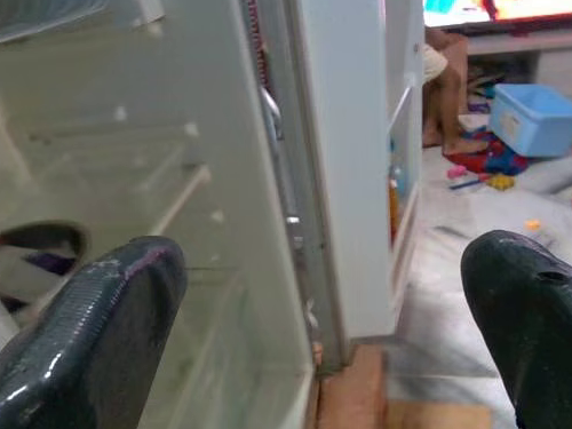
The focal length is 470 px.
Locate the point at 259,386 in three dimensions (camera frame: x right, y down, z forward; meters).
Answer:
(-0.043, 0.279, 0.740)

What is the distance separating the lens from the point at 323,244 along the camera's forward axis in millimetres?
641

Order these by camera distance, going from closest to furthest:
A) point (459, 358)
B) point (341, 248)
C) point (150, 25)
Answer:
point (150, 25)
point (341, 248)
point (459, 358)

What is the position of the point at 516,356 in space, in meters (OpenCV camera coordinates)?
(0.041, 0.025, 0.080)

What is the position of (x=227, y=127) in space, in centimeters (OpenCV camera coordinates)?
(-6.8, -10.0, 54.3)

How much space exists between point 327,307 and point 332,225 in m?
0.144

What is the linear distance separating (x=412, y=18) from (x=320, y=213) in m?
0.423

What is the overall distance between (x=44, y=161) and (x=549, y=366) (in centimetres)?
65.0

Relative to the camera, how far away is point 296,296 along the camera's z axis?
2.231 ft

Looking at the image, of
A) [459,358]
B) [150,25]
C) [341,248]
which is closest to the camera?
[150,25]

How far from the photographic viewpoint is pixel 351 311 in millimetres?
733

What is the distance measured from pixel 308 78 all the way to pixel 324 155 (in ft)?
0.333

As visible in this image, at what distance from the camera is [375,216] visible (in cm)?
62.6

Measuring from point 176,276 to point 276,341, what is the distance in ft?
2.224

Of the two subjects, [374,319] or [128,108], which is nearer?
[128,108]

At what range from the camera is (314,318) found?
2.380 feet

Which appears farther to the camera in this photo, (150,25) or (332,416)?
(332,416)

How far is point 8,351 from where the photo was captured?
6.1cm

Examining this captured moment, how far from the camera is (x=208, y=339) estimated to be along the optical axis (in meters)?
0.577

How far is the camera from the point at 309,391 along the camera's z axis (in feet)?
2.409

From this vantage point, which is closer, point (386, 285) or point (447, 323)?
point (386, 285)

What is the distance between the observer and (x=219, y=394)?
0.588m

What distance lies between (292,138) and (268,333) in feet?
1.103
